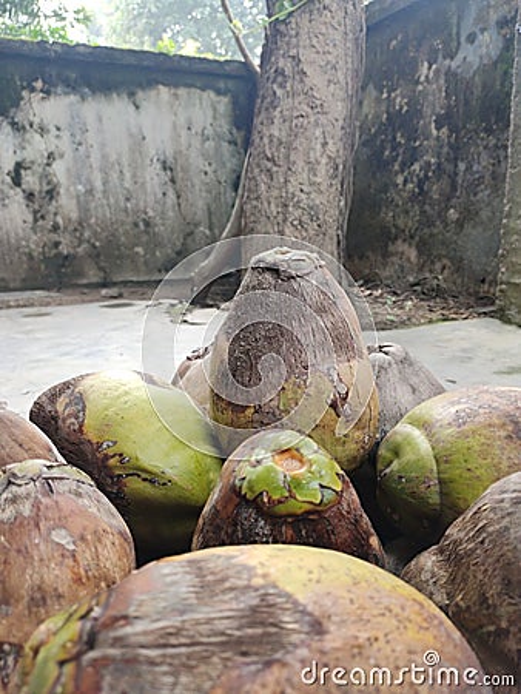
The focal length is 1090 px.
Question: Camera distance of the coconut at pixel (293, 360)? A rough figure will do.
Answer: 108 centimeters, roughly.

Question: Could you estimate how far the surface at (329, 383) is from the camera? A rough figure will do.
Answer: Estimated at 108 centimeters.

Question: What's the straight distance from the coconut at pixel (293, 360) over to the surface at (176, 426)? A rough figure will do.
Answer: The distance is about 14 centimeters.

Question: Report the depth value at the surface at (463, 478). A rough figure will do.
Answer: Looks like 102 centimeters.

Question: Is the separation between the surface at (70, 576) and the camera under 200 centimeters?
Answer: Yes.

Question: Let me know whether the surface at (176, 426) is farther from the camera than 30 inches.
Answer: Yes.

